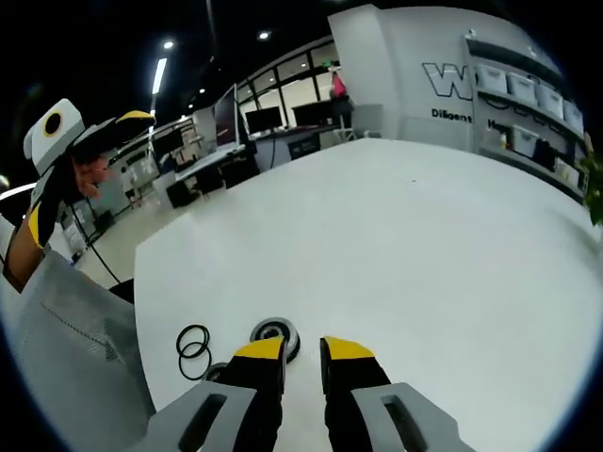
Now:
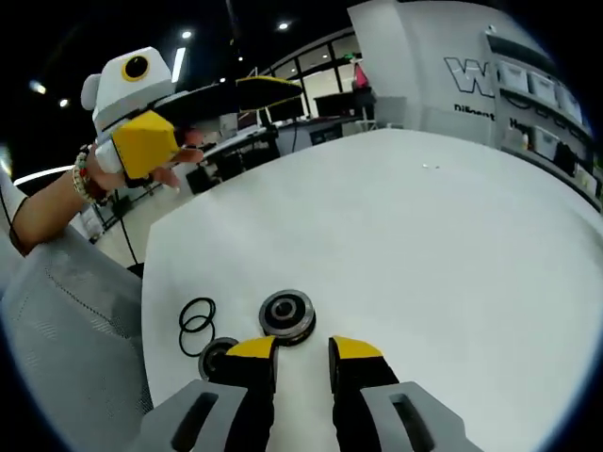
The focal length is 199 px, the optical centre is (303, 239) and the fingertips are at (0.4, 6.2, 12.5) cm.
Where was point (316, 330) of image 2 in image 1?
[300, 354]
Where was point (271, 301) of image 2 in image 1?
[260, 329]
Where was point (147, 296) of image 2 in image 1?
[141, 321]
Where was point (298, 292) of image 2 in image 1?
[283, 319]
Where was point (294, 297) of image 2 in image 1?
[280, 324]
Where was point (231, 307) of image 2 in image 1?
[223, 333]
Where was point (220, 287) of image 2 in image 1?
[210, 312]
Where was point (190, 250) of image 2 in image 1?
[178, 275]
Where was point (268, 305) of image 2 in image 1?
[257, 333]
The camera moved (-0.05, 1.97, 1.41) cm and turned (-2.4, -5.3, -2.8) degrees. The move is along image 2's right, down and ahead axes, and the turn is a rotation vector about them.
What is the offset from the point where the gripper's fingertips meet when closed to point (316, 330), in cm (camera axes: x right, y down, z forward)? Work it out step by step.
Match in image 1: (300, 354)
Lens distortion: too large to triangulate
Estimated depth ~ 14.2 cm
Right of the camera ~ 0.9 cm
Down from the camera ~ 7.1 cm
From the fingertips = (right, down, depth) - fingertips = (0.9, 7.1, 14.2) - (0.4, 6.2, 12.5) = (0.5, 0.9, 1.7) cm
Is that point where the fingertips would close? no
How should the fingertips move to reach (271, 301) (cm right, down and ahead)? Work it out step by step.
Match in image 1: (260, 329)
Lens distortion: too large to triangulate
Estimated depth ~ 14.9 cm
Right of the camera ~ -2.5 cm
Down from the camera ~ 4.9 cm
From the fingertips = (right, down, depth) - fingertips = (-2.5, 4.9, 14.9) - (0.4, 6.2, 12.5) = (-2.9, -1.3, 2.4) cm
Is that point where the fingertips would close? no
